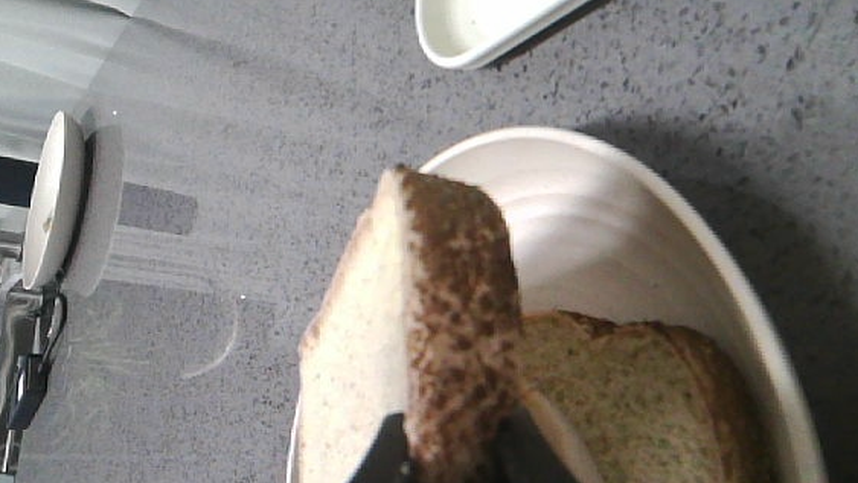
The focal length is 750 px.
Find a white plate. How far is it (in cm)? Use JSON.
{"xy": [64, 150], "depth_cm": 83.7}
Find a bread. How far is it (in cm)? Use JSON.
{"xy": [657, 404], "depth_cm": 15.2}
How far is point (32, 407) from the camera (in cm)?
85.0
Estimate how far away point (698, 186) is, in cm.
17.9
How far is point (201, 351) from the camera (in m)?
0.44
